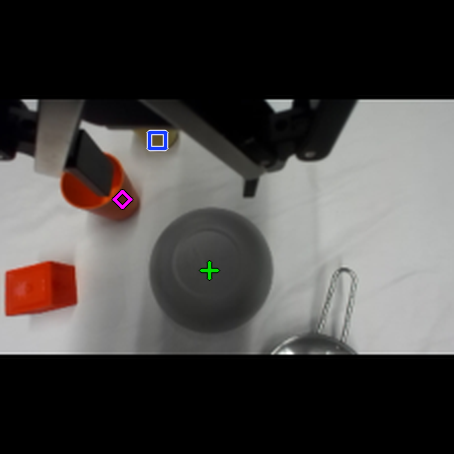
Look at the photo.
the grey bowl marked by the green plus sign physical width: 16 centimeters
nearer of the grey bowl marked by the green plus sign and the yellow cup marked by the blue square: The grey bowl
